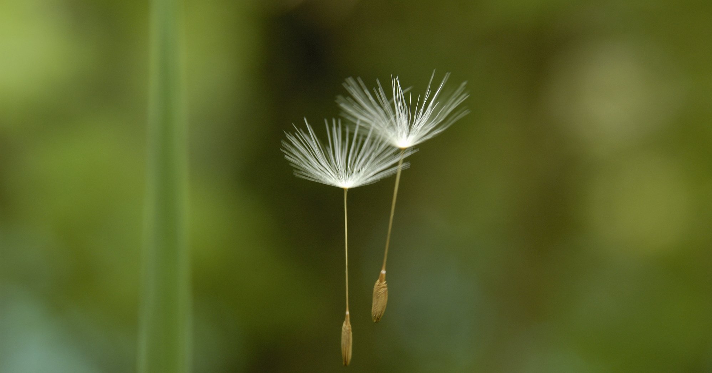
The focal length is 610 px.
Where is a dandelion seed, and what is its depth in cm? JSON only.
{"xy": [400, 135], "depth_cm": 4.5}
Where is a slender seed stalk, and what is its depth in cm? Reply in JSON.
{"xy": [347, 320], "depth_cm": 3.7}
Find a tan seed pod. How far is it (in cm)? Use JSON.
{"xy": [379, 297], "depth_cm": 3.8}
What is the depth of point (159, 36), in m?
0.028
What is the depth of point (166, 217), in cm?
2.9
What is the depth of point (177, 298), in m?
0.030
